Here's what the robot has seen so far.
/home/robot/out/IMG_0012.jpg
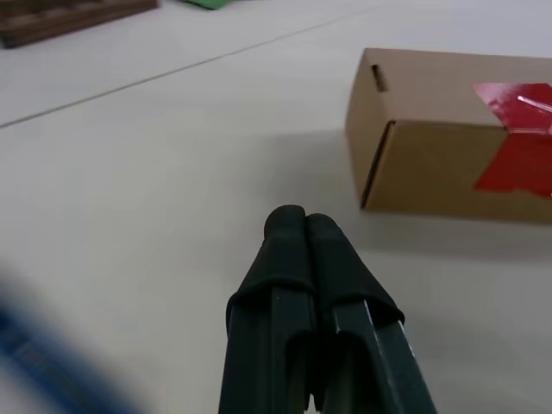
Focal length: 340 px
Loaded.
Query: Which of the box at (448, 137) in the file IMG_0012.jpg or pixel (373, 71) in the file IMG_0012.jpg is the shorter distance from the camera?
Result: the box at (448, 137) in the file IMG_0012.jpg
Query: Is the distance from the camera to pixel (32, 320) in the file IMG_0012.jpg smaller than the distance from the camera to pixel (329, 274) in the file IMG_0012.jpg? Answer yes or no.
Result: no
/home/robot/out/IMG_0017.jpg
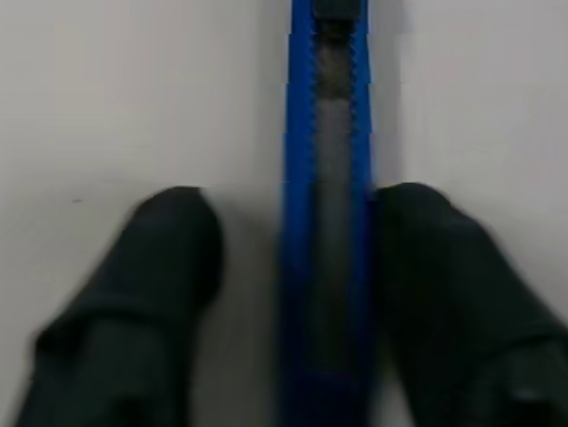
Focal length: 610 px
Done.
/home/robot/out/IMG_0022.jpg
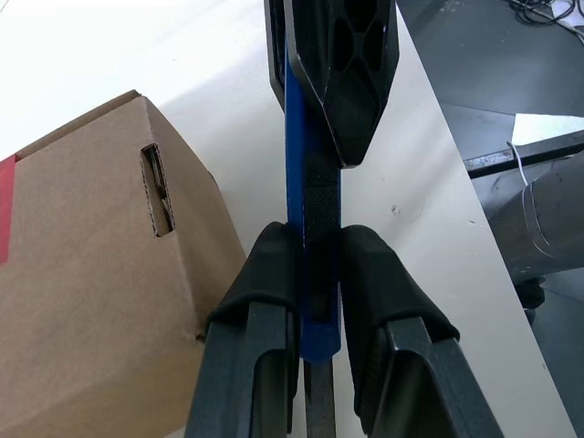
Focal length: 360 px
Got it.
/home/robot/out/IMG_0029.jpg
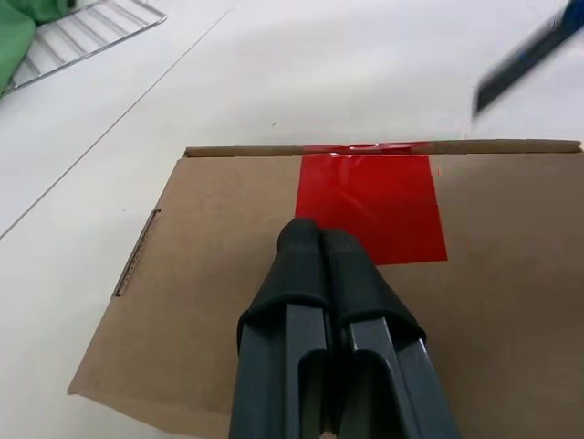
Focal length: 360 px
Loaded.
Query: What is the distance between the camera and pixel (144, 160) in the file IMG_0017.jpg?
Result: 112 mm
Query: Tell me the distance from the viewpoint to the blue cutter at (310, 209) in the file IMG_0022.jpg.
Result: 90 mm
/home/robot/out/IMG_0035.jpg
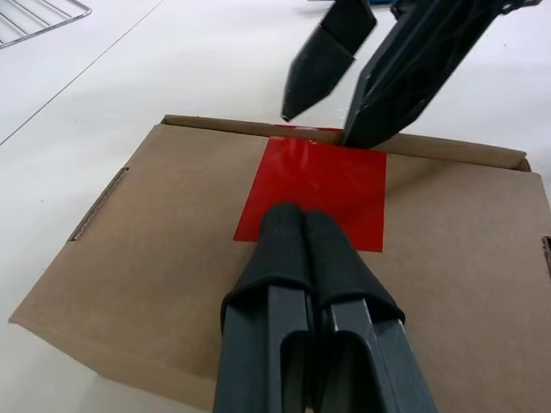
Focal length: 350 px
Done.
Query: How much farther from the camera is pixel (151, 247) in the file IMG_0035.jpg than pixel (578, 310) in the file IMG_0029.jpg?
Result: 24 mm
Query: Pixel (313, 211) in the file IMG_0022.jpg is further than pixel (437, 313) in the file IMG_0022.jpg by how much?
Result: 26 mm
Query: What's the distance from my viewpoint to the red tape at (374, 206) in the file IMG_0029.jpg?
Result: 116 mm
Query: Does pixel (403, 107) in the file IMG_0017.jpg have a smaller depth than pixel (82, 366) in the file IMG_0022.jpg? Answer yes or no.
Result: no
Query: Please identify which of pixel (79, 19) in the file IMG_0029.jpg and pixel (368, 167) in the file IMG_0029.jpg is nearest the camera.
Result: pixel (368, 167) in the file IMG_0029.jpg
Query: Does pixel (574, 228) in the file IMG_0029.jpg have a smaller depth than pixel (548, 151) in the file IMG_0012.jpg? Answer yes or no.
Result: yes
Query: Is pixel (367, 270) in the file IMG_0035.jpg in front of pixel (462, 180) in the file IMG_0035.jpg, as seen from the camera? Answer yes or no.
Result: yes
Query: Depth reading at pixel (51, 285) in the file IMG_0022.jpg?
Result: 106 mm
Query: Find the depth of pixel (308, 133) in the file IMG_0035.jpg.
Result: 136 mm
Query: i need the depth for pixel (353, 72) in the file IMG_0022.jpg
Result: 83 mm
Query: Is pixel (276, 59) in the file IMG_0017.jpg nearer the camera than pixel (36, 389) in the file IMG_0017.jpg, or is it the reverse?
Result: pixel (36, 389) in the file IMG_0017.jpg
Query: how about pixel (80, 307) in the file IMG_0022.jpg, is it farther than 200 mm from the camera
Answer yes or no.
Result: no
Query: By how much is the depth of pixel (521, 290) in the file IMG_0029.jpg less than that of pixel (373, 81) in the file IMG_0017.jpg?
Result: 26 mm
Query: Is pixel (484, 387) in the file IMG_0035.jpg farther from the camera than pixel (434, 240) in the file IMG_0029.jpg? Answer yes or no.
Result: no
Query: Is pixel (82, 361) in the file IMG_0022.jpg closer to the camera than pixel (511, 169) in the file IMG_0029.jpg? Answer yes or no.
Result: yes
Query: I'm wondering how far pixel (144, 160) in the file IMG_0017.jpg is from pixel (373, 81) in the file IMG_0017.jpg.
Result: 46 mm
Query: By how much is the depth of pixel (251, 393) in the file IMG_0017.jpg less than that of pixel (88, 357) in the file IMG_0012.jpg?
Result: 47 mm
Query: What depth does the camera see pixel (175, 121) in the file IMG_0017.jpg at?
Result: 115 mm
